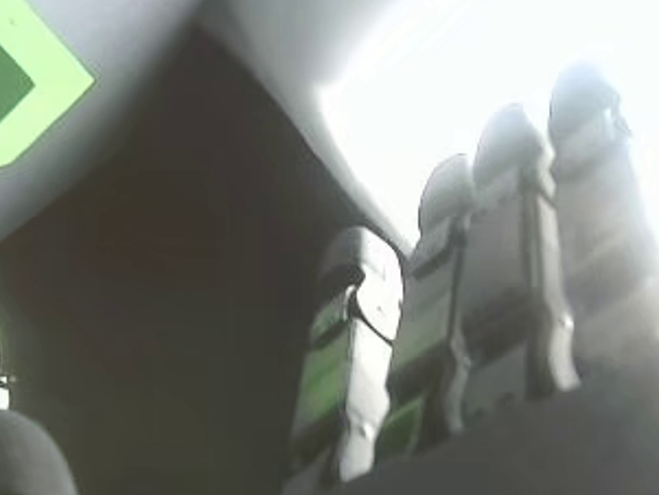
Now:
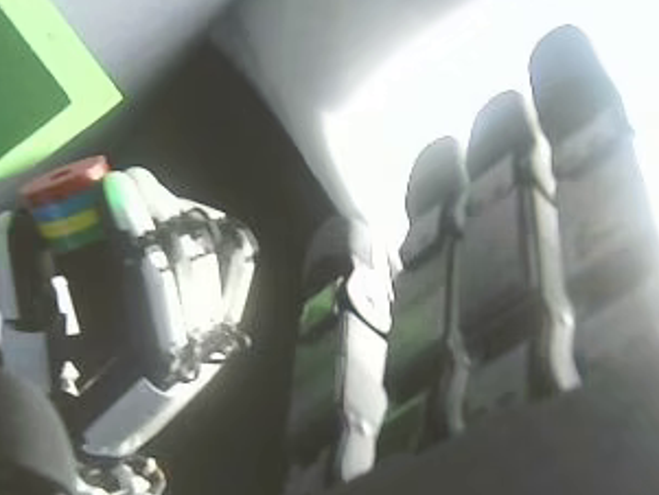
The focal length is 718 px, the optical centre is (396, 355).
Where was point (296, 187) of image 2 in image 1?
[299, 169]
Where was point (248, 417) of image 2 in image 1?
[267, 403]
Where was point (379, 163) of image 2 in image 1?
[376, 135]
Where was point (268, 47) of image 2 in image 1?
[253, 25]
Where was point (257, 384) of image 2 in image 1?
[274, 370]
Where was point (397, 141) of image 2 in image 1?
[391, 110]
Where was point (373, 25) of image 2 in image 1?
out of view
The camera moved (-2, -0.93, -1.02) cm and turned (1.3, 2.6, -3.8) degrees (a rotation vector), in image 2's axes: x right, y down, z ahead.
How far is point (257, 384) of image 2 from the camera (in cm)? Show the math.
In image 1: (274, 370)
Lens distortion: small
Corrected for the turn = (274, 370) rotated by (-1.3, -2.6, 3.8) degrees = (239, 377)
Parallax in x = 239 - 257 = -18 px
Pixels from centre = 239 - 396 = -157 px
Depth = (focal length · move right - pixels from centre · move ahead) / parallax = (718 · (-2) - (-157) · (-1.02)) / (-18) = (-1436 - 160.14) / (-18) = -1596.14 / (-18) = 88.7 cm
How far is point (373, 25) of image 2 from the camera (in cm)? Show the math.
In image 1: out of view, so can't triangulate
Estimated depth ≈ 56.6 cm
